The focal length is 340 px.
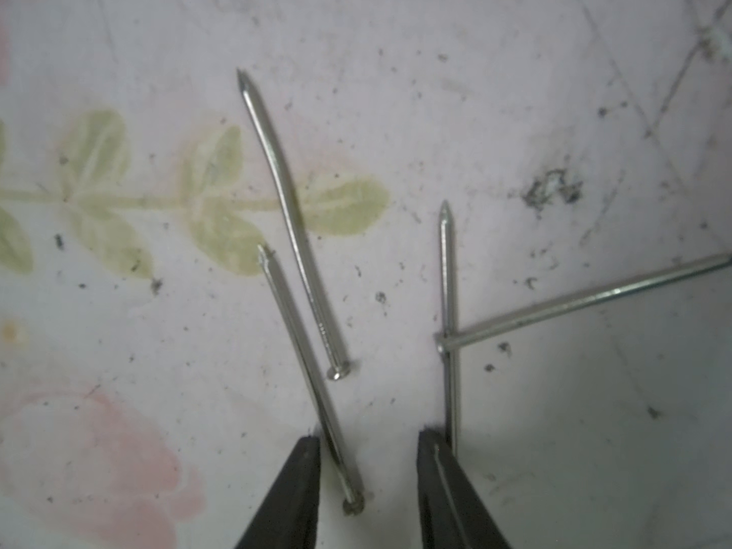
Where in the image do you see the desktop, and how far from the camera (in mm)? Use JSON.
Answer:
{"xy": [566, 120], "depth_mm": 77}

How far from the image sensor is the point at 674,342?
87mm

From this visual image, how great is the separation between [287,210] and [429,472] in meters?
0.069

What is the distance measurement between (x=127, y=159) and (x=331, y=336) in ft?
0.223

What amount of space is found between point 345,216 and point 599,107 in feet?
0.206

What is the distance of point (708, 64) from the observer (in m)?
0.072

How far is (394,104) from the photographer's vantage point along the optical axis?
79mm

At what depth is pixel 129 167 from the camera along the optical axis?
0.086 meters

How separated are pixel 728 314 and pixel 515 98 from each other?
0.072 m

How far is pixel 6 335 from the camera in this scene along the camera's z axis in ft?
0.328

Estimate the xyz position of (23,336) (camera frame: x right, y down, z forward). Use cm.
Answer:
(-10.1, 1.7, 10.0)

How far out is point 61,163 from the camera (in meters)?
0.087

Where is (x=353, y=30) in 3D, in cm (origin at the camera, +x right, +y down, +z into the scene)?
(-0.3, -5.2, 7.6)

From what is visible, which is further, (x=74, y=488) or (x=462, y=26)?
(x=74, y=488)

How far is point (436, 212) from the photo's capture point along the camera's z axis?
0.274 ft

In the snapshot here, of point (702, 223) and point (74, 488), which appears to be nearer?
point (702, 223)

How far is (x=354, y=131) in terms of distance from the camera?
8.1cm
